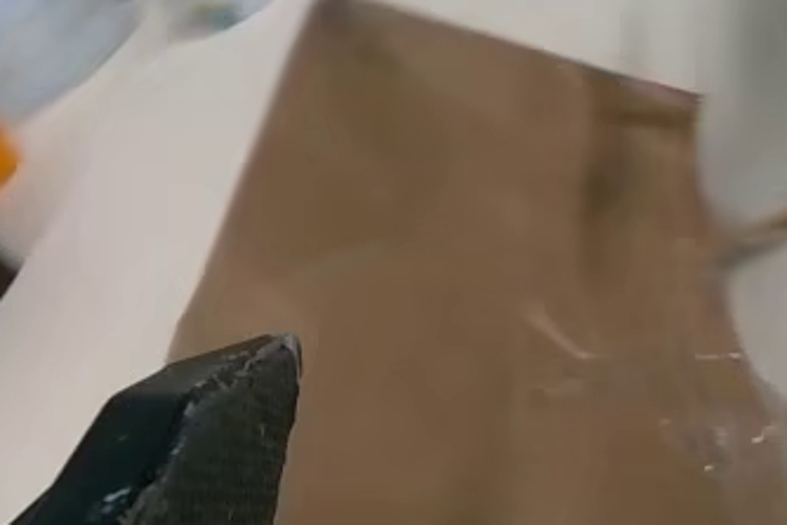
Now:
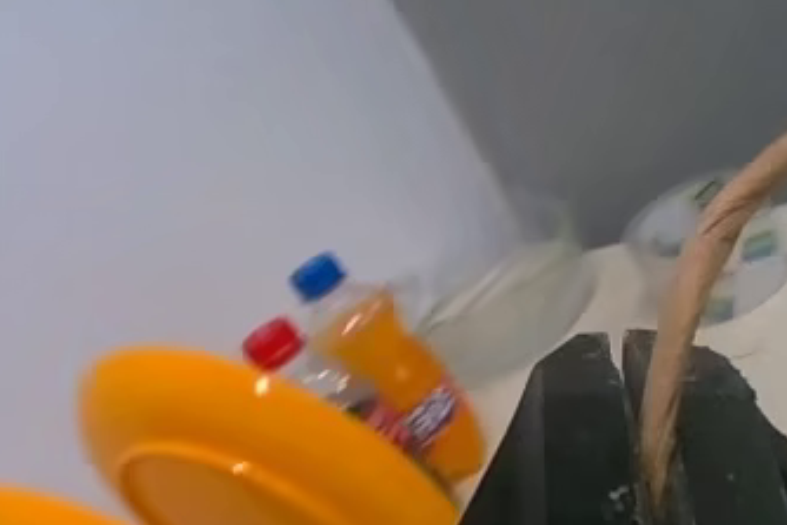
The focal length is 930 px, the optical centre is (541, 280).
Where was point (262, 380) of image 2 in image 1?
out of view
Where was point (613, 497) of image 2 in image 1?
on the gripper
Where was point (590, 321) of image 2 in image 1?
[125, 52]
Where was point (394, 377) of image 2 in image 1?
out of view
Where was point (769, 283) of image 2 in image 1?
out of view
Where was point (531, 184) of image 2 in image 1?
out of view
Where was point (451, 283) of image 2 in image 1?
out of view
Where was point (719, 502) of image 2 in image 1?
on the gripper
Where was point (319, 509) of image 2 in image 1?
out of view
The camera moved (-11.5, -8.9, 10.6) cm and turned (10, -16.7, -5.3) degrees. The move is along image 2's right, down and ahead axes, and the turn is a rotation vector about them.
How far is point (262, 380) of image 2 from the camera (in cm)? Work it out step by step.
Match in image 1: out of view, so can't triangulate
Estimated depth ≈ 32.9 cm
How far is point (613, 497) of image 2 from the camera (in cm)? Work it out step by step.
Match in image 1: it moves with the camera, so can't triangulate
Estimated depth ≈ 6.5 cm
